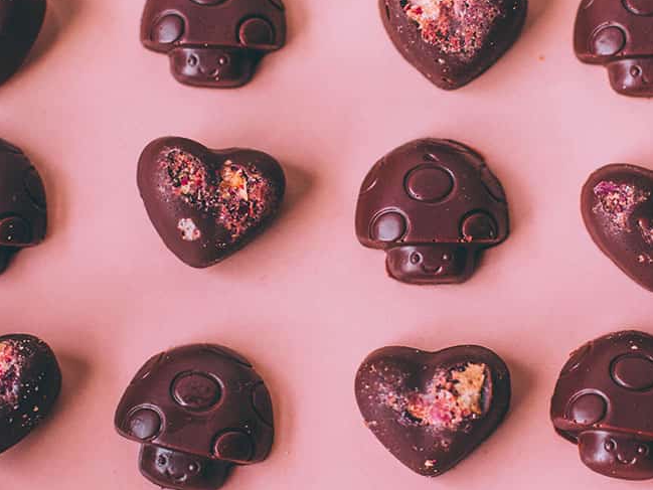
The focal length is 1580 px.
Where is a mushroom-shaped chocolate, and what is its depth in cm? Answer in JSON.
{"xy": [628, 403], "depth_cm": 31.2}
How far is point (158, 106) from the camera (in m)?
0.332
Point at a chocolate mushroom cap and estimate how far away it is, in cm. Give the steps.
Location: (196, 417)
Opposite edges: (118, 433), (270, 402)
Apparent span = √((270 − 118)² + (433 − 402)²) = 155 px
True span ≈ 3.1 cm
Depth = focal length × true span / apparent span = 1580 × 3.1 / 155 = 31.6 cm
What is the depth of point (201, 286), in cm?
32.9
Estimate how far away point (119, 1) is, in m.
0.334
